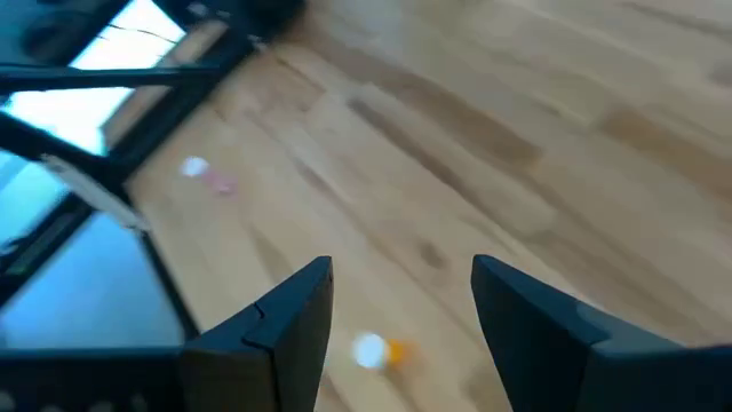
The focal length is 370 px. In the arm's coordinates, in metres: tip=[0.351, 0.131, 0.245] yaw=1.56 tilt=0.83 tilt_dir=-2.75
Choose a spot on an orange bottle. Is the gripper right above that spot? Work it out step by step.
Orange bottle: pixel (378, 351)
Where the gripper would land: (500, 327)
Error right in the picture ≈ -0.091 m
Error up in the picture ≈ -0.020 m
Picture right, in the arm's axes = (cos(yaw), sin(yaw)) = (cos(1.56), sin(1.56)) = (0.011, 1.000)
Picture up, in the arm's axes = (-sin(yaw), cos(yaw)) = (-1.000, 0.011)
Move = error right × picture right + error up × picture up = -0.091 × (0.011, 1.000) + (-0.020) × (-1.000, 0.011) = (0.019, -0.091) m
Goal = tip + move = (0.351, 0.131) + (0.019, -0.091) = (0.370, 0.040) m
Distance to move = √(0.019² + (-0.091)²) = 0.093 m
Lined up (within 0.02 m)? 0.093 ≥ 0.02, so no
